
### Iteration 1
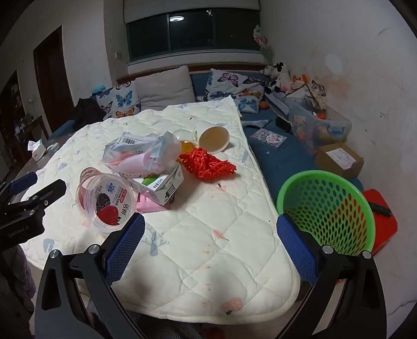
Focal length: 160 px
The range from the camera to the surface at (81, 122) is 143.9 cm.
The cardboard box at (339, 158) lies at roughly 71.9 cm from the camera.
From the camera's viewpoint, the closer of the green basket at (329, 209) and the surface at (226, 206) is the surface at (226, 206).
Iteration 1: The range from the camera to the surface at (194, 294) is 15.9 cm.

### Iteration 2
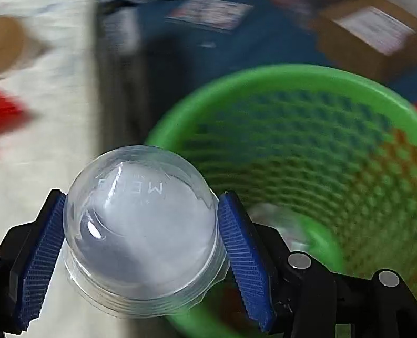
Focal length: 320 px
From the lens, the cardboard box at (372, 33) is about 69.5 cm away.
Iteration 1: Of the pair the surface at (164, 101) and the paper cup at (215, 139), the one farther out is the surface at (164, 101).

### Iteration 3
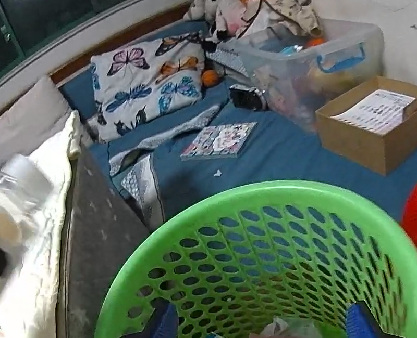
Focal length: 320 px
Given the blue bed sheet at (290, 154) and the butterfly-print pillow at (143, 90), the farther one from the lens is the butterfly-print pillow.
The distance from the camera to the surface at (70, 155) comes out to 50.2 cm.

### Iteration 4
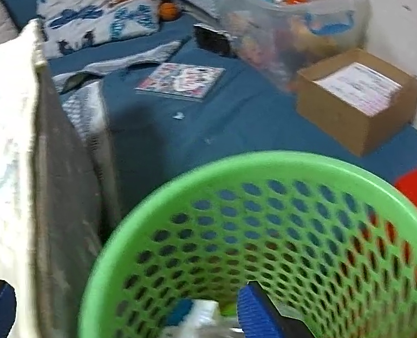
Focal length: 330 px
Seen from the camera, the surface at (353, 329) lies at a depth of 30.7 cm.
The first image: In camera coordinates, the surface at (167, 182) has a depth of 24.6 cm.
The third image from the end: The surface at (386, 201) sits 31.2 cm from the camera.
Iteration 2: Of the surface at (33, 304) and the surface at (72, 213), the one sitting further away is the surface at (72, 213).
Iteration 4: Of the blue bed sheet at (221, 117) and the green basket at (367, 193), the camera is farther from the blue bed sheet.
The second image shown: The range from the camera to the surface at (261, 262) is 8.3 cm.
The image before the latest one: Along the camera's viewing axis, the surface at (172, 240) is 31.5 cm out.
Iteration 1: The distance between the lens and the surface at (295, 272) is 16.4 cm.
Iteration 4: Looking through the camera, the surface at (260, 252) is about 34.8 cm away.
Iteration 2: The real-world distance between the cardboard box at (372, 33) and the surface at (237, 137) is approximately 60.5 cm.
